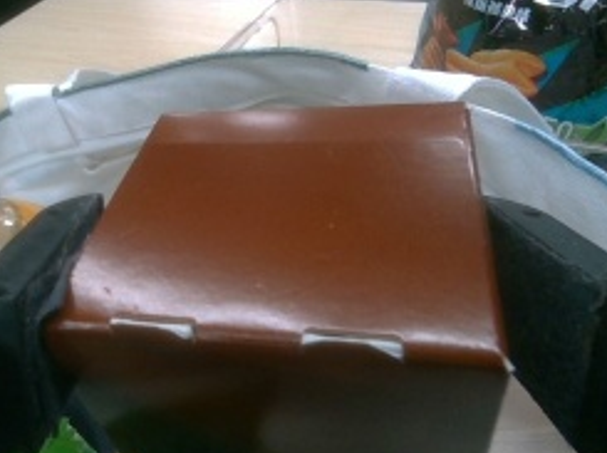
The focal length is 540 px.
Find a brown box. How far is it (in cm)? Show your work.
Location: (273, 332)
Edges: (64, 303), (495, 293)
Size in pixels = √((495 - 64)² + (303 - 293)²) = 431 px
Actual size ≈ 5.5 cm
Distance from the camera = focal length × actual size / size in pixels = 540 × 5.5 / 431 = 6.9 cm
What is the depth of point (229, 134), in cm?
9.9
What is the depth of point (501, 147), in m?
0.153
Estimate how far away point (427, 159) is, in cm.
8.5
